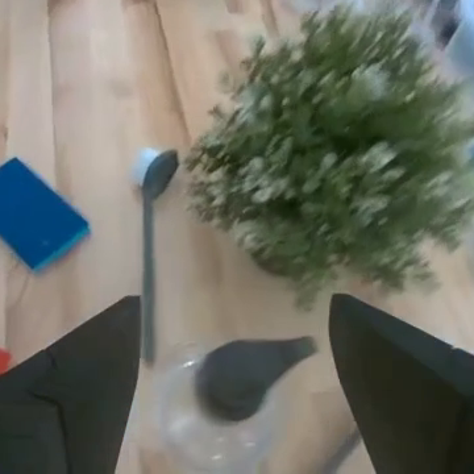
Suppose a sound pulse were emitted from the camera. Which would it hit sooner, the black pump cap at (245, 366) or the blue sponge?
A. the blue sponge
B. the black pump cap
B

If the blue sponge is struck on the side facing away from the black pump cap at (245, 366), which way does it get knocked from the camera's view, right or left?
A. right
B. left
A

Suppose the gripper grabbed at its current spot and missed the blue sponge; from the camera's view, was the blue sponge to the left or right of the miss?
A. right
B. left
B

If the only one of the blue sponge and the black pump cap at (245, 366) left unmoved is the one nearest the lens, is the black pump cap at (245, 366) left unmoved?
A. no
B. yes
B

